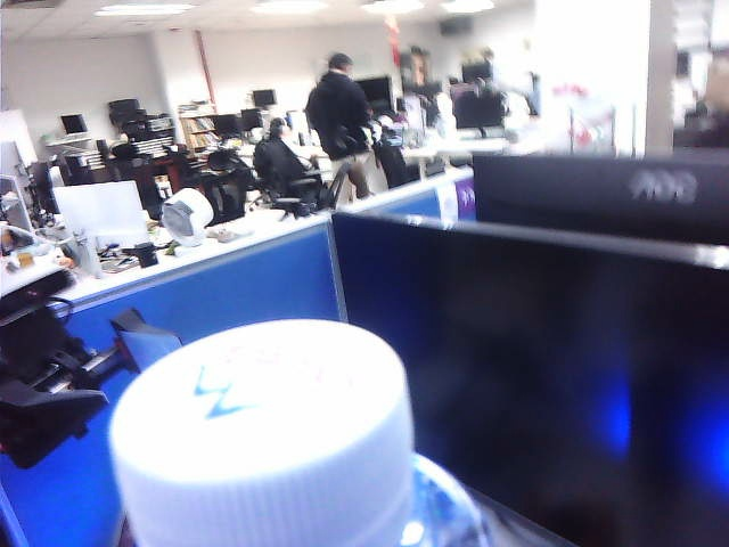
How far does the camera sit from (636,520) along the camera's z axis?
509mm

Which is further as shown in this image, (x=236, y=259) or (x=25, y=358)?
(x=236, y=259)

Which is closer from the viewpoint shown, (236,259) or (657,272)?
(657,272)

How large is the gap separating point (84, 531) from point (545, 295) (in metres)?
0.712

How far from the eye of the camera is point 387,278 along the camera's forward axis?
2.219 feet

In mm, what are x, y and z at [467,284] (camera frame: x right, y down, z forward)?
(108, 14, 576)

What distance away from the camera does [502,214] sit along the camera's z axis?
0.904 meters

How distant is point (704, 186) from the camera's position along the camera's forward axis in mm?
644

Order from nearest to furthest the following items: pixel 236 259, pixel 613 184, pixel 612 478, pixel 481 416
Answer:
1. pixel 612 478
2. pixel 481 416
3. pixel 613 184
4. pixel 236 259

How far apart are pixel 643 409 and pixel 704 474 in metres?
0.069

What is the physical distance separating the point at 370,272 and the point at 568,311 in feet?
0.923

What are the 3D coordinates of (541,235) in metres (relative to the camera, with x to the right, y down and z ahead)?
(0.166, -0.036, 0.505)

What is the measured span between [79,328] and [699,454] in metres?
0.718

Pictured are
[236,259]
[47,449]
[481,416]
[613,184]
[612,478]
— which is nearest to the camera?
[47,449]

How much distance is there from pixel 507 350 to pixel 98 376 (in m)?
0.402

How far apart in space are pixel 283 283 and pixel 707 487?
2.234 feet

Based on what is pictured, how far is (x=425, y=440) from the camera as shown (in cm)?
71.7

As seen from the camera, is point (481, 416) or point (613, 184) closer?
point (481, 416)

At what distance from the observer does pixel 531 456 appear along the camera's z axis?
58.5 centimetres

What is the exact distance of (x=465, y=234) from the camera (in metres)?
0.558

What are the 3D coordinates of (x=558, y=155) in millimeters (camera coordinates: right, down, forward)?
(287, -178, 794)

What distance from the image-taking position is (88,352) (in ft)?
1.534

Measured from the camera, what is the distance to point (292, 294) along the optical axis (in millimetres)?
949
